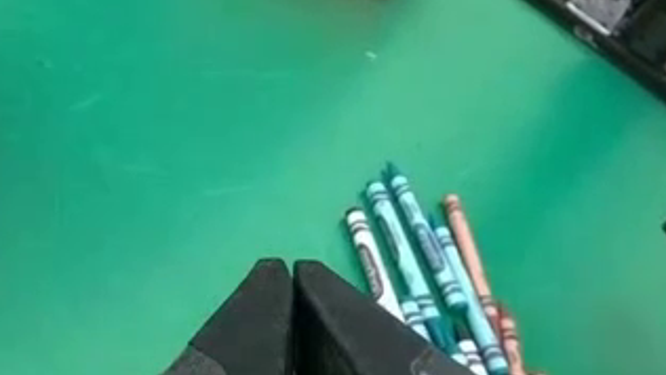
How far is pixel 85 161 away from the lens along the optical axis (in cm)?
27.1

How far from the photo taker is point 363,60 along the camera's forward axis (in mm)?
466

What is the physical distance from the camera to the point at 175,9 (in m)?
0.392

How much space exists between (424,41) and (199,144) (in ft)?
0.911

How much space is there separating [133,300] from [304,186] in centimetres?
12.0

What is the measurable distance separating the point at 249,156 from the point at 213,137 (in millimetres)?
20

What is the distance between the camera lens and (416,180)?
0.389 m

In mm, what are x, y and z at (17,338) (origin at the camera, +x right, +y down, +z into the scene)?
(-100, 48, 204)

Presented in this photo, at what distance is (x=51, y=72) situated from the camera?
29.7 centimetres

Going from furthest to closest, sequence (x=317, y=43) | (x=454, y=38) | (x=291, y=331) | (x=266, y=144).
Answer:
(x=454, y=38) > (x=317, y=43) > (x=266, y=144) > (x=291, y=331)

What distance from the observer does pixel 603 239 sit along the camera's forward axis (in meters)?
0.454

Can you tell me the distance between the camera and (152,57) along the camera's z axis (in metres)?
0.346

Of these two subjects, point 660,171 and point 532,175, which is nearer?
point 532,175

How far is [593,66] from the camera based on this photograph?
2.314 ft

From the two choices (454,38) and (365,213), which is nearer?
(365,213)

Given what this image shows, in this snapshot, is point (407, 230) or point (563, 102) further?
point (563, 102)

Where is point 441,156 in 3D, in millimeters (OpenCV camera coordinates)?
(63, -19, 425)

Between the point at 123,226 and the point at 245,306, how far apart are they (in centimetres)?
18.5

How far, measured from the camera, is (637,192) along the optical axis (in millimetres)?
534

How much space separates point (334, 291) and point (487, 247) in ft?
0.973

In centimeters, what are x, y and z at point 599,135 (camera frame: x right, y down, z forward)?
(20.9, -4.2, 58.1)

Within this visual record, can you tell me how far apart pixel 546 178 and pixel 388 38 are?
14.8 centimetres

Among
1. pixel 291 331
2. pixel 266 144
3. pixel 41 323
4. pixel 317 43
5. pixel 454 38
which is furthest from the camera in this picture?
pixel 454 38
